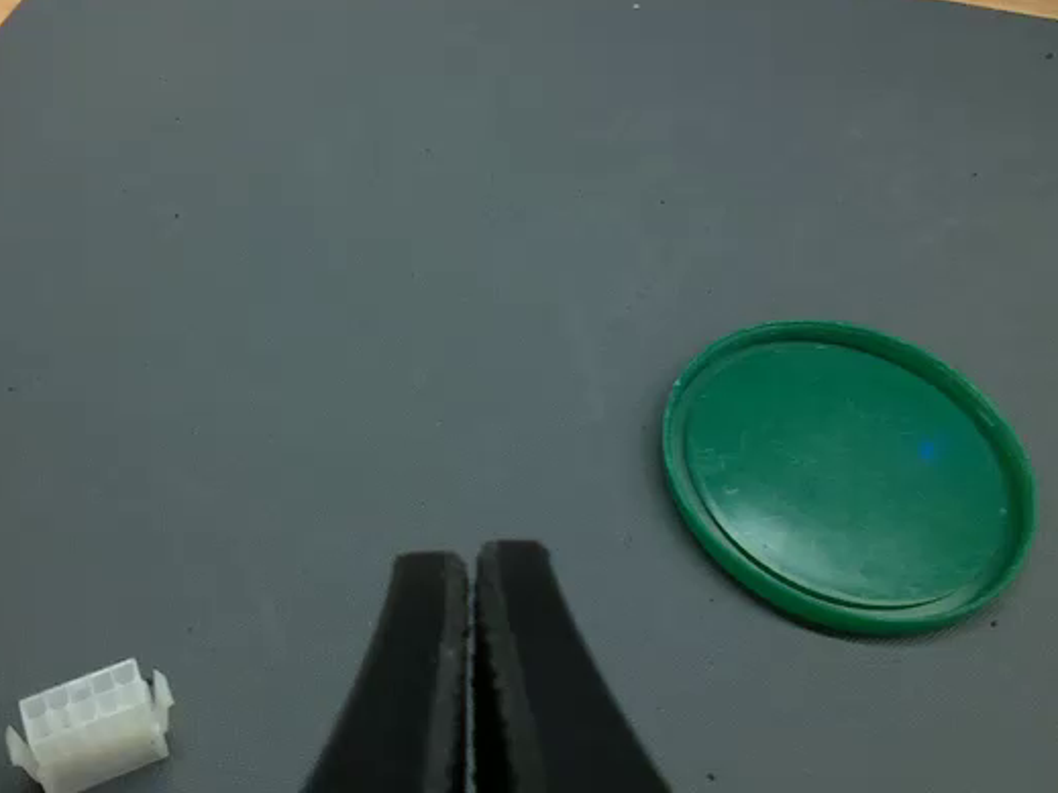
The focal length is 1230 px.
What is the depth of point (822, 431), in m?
0.31
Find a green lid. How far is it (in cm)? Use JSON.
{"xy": [847, 473], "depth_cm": 29.8}
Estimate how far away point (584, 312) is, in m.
0.34
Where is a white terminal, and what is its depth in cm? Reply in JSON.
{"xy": [92, 726], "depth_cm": 23.9}
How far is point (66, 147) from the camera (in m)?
0.39
